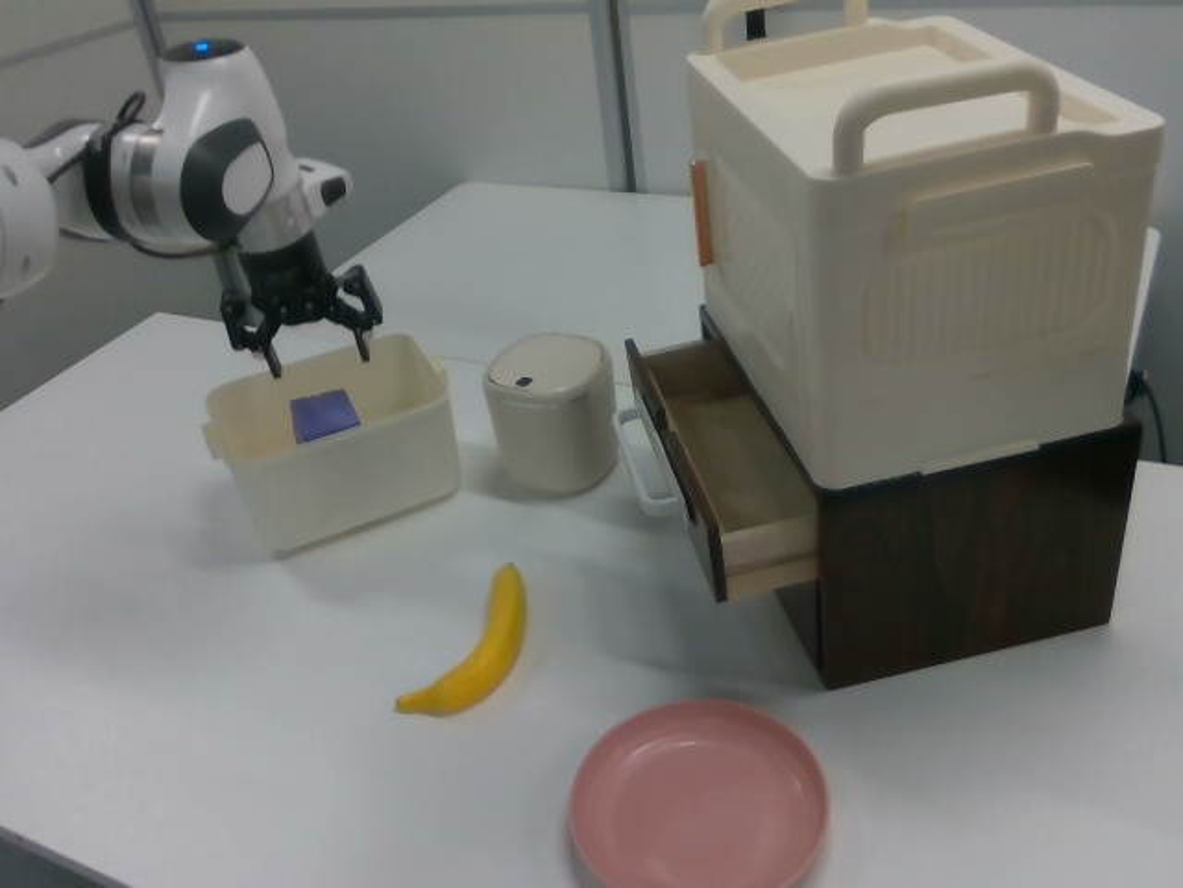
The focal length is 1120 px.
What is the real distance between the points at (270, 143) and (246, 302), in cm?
18.9
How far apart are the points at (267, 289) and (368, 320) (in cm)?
11.0
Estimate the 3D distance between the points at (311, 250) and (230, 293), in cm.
10.6
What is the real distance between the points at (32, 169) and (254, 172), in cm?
23.5
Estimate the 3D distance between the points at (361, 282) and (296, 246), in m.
0.08
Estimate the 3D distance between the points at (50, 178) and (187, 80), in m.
0.13
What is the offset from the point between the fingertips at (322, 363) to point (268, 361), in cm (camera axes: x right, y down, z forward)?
-4.9, 0.0, -2.6
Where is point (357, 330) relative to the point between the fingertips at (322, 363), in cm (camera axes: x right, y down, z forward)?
4.5, -3.1, -3.7
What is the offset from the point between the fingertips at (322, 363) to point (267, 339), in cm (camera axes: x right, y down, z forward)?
-4.5, -2.1, -4.6
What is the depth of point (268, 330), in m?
1.11
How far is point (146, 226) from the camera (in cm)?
90.8
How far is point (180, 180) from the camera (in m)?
0.88
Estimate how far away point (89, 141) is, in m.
0.90
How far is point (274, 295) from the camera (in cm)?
106.7
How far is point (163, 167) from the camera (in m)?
0.88
